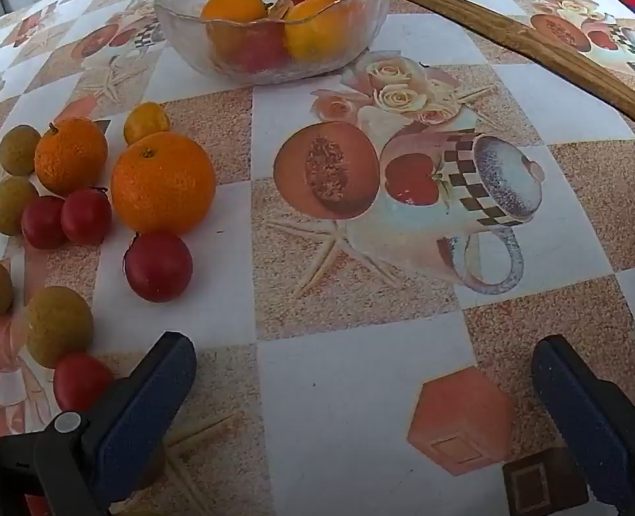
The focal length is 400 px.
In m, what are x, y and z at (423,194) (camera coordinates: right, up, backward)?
(0.039, 0.023, -0.144)

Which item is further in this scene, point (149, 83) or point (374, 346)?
point (149, 83)

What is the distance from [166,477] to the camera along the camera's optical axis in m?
0.101

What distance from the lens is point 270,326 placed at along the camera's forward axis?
0.124 metres

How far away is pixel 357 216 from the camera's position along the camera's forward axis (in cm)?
14.2

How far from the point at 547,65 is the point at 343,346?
0.624 feet

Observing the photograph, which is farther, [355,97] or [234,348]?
[355,97]

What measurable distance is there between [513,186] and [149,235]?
0.134 m

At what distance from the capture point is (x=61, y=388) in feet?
0.329

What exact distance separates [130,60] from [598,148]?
0.279 metres

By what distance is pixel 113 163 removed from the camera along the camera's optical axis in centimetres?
17.0

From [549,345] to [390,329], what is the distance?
1.86 inches

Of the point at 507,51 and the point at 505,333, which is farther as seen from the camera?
the point at 507,51

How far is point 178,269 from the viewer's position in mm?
121

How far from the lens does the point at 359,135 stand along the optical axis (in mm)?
164

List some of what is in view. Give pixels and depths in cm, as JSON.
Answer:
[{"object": "larger", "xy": [162, 183], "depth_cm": 12.4}, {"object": "table", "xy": [358, 428], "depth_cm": 10.5}]

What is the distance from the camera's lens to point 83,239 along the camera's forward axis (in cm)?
13.9

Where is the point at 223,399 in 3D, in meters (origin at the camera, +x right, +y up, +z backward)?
(-0.028, -0.042, -0.113)
